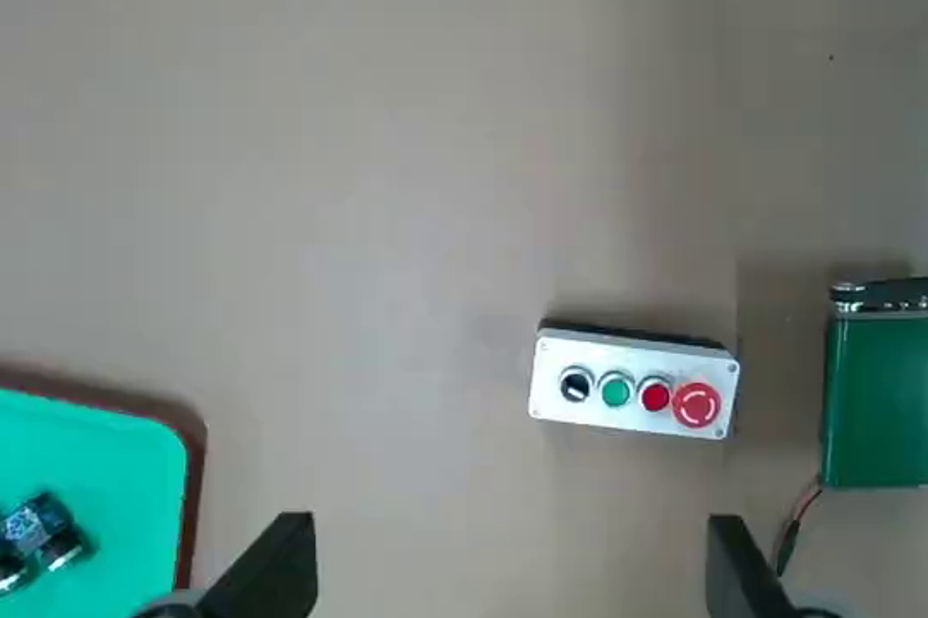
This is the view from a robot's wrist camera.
[request] How big is the gap between the gripper tips and the control box seen at (620, 378)?
[reply] 397 mm
